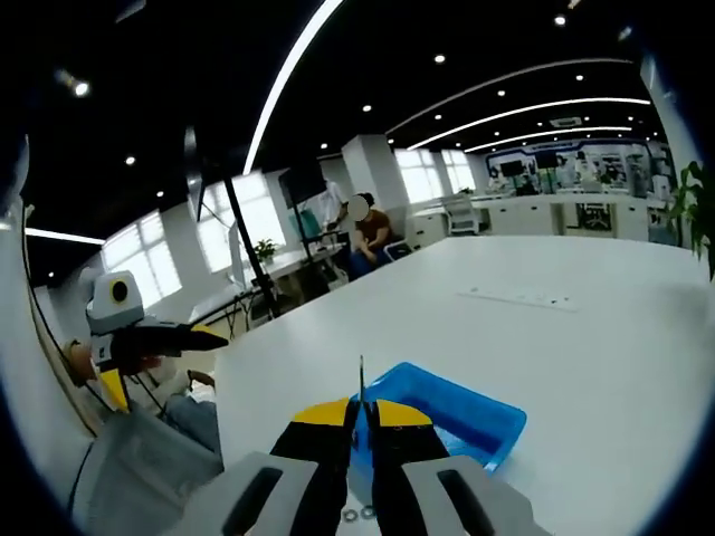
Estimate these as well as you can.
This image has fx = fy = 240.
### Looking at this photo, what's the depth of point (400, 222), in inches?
I'd say 90.2 in.

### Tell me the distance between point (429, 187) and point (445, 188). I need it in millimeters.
I'd say 522 mm.

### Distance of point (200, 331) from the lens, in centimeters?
Approximately 21.2 cm.

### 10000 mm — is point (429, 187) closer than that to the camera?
yes

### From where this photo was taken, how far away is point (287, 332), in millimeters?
About 604 mm.

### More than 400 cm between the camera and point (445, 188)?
yes

